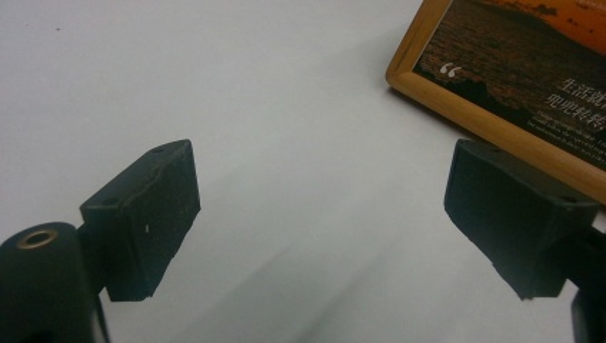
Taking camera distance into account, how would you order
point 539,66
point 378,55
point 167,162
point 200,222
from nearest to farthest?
1. point 167,162
2. point 200,222
3. point 539,66
4. point 378,55

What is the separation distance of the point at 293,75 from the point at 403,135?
0.292ft

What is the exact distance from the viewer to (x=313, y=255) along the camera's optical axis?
0.450 feet

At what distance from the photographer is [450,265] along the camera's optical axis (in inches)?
5.58

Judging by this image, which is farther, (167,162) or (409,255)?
(409,255)

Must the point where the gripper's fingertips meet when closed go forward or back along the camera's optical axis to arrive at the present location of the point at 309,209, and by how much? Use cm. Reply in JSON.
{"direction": "forward", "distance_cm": 4.4}

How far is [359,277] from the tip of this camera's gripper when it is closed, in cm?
5.9

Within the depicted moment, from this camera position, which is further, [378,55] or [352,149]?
[378,55]

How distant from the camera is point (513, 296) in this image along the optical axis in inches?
5.34

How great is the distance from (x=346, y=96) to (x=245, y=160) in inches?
3.56

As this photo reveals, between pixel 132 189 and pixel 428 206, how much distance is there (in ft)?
0.458

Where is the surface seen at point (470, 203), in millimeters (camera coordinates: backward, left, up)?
(-87, -47, -9)

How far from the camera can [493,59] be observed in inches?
7.07

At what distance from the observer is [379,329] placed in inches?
4.74

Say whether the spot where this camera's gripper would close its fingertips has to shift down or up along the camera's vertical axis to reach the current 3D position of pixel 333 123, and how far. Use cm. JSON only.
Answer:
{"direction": "up", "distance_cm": 2.6}

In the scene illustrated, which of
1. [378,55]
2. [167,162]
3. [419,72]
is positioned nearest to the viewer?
[167,162]

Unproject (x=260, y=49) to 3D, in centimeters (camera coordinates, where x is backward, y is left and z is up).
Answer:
(-24.1, 3.3, 9.5)

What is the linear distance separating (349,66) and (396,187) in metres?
0.117

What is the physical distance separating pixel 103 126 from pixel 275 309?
0.136 m

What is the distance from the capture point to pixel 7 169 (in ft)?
0.479

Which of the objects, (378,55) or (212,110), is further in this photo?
(378,55)

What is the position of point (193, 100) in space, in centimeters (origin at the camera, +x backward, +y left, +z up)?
(-19.3, 6.8, 4.4)

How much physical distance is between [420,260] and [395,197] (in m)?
0.035

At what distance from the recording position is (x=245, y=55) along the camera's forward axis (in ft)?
0.765

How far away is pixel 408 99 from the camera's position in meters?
0.221

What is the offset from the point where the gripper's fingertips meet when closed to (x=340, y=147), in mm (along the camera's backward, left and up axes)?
(-74, -17, 9)

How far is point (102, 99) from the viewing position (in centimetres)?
18.5
